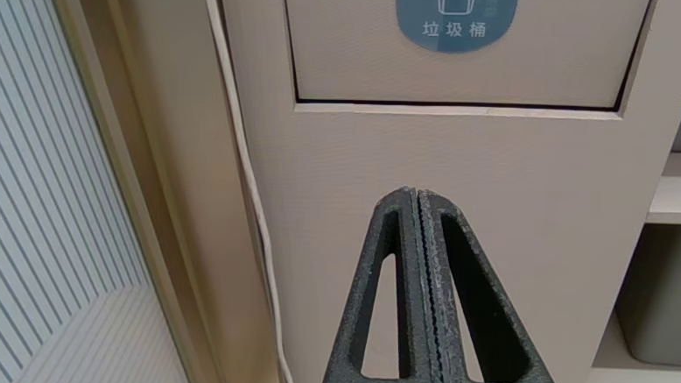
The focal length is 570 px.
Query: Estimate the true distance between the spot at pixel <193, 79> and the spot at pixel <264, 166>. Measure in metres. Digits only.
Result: 0.135
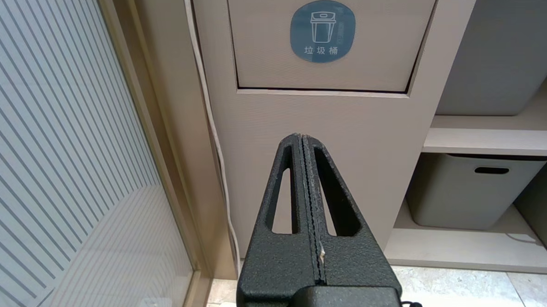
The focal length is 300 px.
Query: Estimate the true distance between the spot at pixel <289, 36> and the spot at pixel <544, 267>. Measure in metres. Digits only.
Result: 0.965
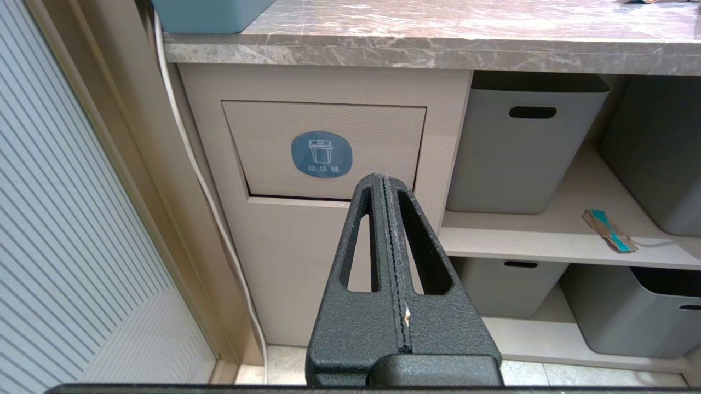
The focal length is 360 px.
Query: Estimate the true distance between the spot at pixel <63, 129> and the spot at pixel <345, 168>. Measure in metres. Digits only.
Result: 0.385
